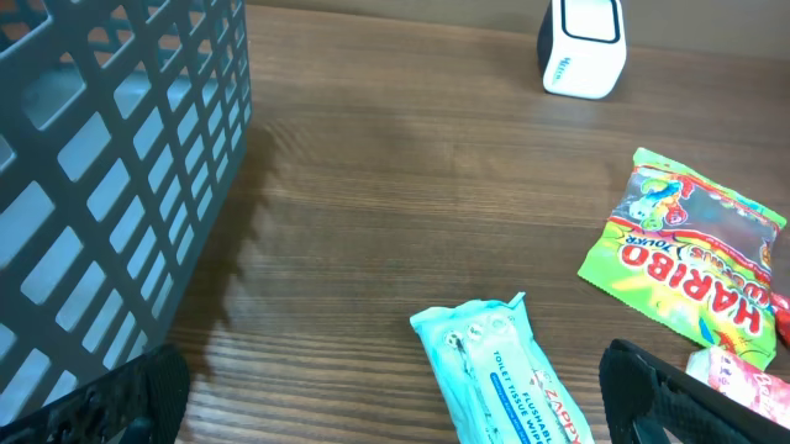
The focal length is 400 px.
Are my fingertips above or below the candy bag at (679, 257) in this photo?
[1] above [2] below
2
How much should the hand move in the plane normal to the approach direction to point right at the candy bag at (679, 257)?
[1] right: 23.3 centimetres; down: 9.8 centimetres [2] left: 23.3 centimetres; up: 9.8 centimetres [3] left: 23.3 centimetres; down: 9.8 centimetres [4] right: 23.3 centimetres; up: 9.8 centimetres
1
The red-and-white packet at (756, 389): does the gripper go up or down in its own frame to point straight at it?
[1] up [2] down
2
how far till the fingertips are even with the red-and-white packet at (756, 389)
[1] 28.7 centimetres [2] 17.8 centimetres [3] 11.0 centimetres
3
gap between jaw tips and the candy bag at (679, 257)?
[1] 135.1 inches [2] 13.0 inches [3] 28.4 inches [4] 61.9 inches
2
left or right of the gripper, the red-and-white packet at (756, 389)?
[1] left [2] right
2
